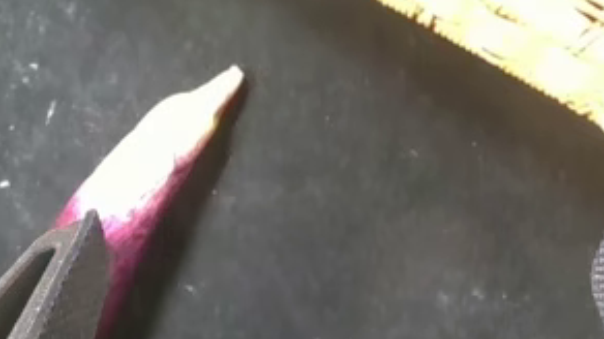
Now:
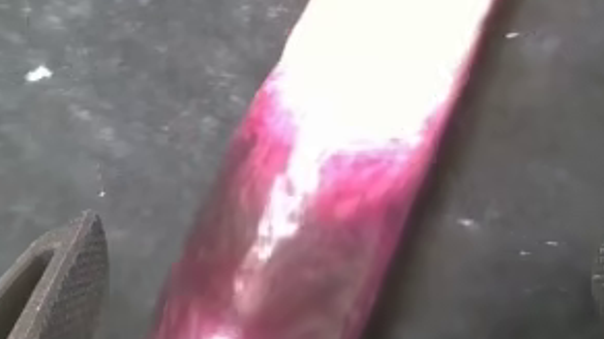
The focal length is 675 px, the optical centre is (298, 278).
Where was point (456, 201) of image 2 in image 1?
[184, 275]
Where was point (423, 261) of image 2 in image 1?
[164, 306]
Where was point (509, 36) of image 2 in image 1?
[213, 192]
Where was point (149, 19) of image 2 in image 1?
[57, 165]
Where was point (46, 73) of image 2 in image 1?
[7, 184]
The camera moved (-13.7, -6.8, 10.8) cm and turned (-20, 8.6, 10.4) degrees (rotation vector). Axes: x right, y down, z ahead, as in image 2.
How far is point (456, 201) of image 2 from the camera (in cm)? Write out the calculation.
Same point in image 1: (184, 275)
Lens distortion: small
Without the rotation = (184, 275) rotated by (20, -8.6, -10.4) degrees = (44, 58)
Shift in x = 44 - 456 = -412 px
Pixels from centre = 44 - 298 = -254 px
Depth = (focal length * move right - pixels from centre * move ahead) / shift = (675 * (-13.7) - (-254) * 10.8) / (-412) = (-9247.5 - (-2743.2)) / (-412) = -6504.3 / (-412) = 15.8 cm
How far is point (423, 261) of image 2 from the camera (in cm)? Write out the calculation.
Same point in image 1: (164, 306)
Lens distortion: small
Without the rotation = (164, 306) rotated by (20, -8.6, -10.4) degrees = (31, 97)
Shift in x = 31 - 423 = -392 px
Pixels from centre = 31 - 298 = -267 px
Depth = (focal length * move right - pixels from centre * move ahead) / shift = (675 * (-13.7) - (-267) * 10.8) / (-392) = (-9247.5 - (-2883.6)) / (-392) = -6363.9 / (-392) = 16.2 cm
